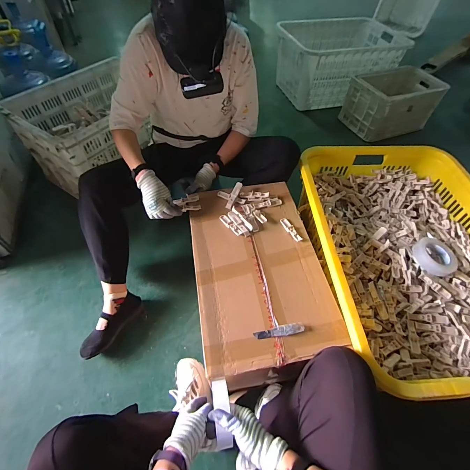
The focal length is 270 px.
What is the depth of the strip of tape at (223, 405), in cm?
56.4
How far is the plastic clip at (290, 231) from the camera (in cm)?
84.9
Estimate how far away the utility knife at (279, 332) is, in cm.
65.0
